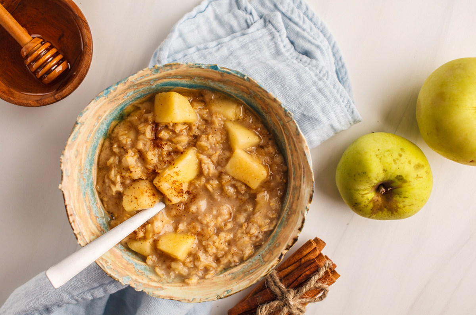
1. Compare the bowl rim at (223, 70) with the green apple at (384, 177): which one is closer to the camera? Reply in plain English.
That would be the bowl rim.
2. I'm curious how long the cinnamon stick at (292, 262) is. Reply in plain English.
It's 3.5 in long.
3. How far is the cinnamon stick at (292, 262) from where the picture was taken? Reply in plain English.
Somewhere near 12.4 in.
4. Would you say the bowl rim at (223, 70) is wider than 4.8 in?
yes
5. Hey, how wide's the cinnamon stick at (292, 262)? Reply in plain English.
Probably around 0.5 in.
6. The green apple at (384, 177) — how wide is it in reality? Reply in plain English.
Approximately 2.7 in.
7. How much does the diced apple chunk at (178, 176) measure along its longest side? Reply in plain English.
I make the diced apple chunk at (178, 176) about 1.6 in.
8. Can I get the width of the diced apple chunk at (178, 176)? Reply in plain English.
About 0.8 in.
